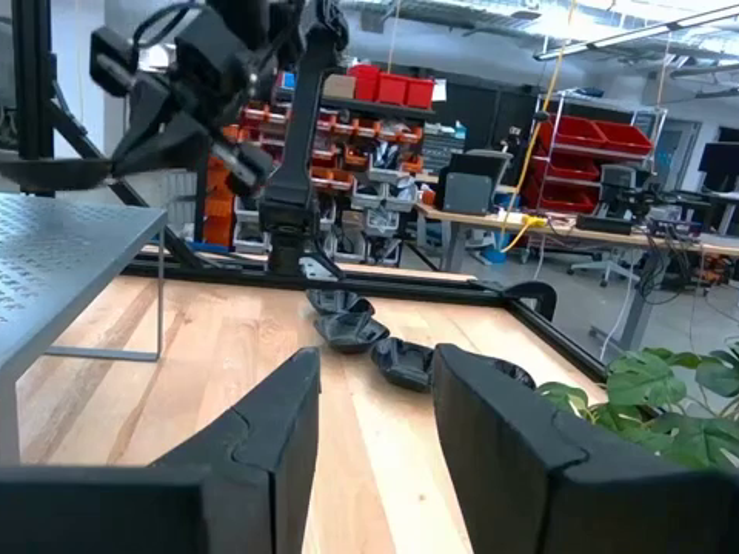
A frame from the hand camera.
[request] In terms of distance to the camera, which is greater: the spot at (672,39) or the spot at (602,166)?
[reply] The spot at (672,39)
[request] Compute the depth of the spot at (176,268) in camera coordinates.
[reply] 0.7 metres
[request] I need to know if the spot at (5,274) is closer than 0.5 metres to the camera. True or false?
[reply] True
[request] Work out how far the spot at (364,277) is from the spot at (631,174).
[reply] 3.4 metres
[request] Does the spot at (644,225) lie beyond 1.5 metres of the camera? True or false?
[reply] True
